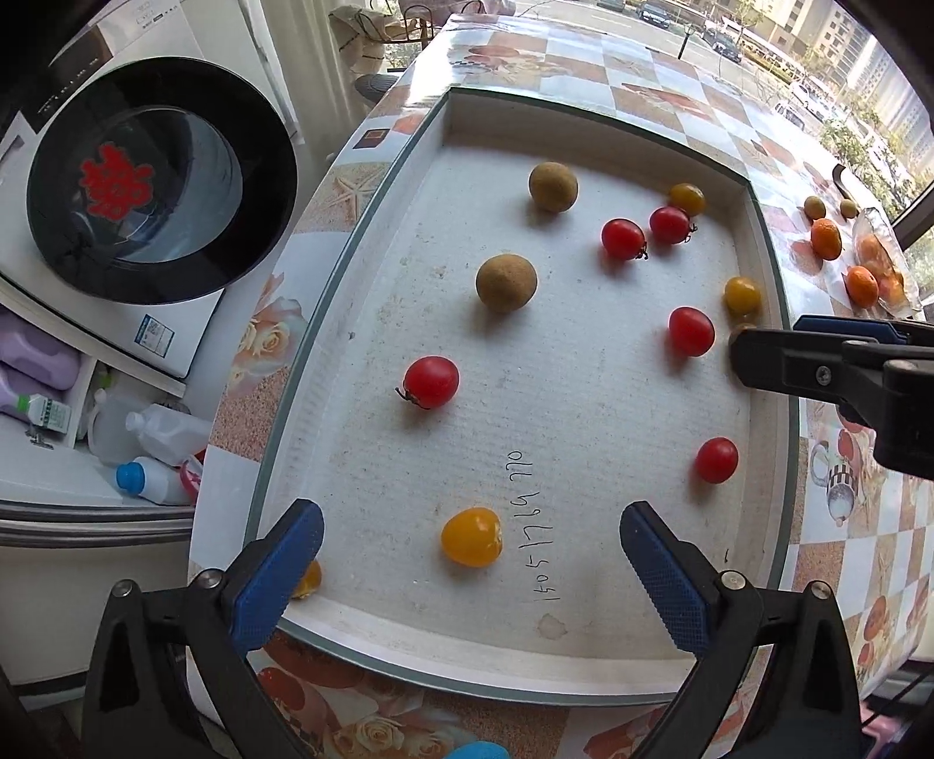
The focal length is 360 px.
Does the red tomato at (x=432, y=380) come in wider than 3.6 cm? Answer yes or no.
No
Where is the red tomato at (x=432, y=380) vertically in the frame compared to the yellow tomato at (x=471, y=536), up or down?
Up
